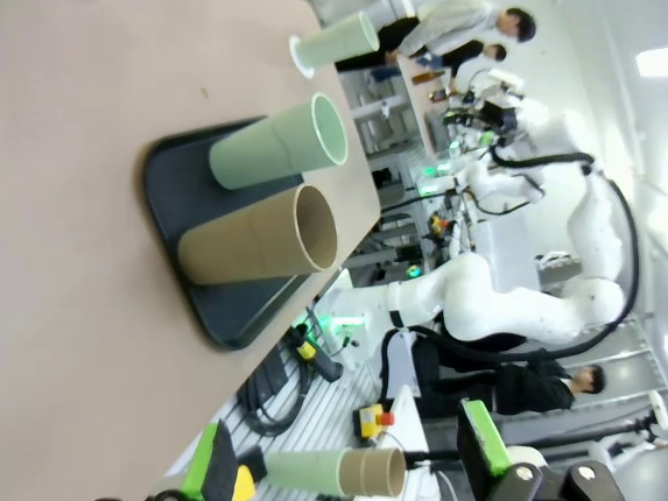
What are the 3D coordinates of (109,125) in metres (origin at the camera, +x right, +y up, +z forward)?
(-0.219, 0.126, 0.361)

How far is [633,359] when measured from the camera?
3.193m

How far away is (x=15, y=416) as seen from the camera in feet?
0.762

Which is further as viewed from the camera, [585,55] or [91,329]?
[585,55]

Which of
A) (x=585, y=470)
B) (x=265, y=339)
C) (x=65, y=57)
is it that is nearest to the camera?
(x=585, y=470)

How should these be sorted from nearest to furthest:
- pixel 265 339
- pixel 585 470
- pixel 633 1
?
pixel 585 470 → pixel 265 339 → pixel 633 1

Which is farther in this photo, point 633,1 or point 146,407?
point 633,1

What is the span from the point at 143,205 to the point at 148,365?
15.8 cm

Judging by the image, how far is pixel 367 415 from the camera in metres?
0.989

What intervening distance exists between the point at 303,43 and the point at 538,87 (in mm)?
3897

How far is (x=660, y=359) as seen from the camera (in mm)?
3002

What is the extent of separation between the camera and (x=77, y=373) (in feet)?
0.963

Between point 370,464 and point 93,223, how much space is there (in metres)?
0.554

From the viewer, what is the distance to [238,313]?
49.4 cm

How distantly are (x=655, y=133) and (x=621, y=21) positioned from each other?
1.035m

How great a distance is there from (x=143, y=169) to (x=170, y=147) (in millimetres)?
49

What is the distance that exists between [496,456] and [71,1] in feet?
1.587

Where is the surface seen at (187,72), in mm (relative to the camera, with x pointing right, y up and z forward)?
(-182, 225, 476)

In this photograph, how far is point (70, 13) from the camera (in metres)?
0.313

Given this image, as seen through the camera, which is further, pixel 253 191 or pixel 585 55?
pixel 585 55

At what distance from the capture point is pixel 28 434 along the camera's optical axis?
23.8 cm

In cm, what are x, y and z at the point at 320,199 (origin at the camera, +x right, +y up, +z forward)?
(-1.4, 5.0, 40.8)

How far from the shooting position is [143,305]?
1.227ft
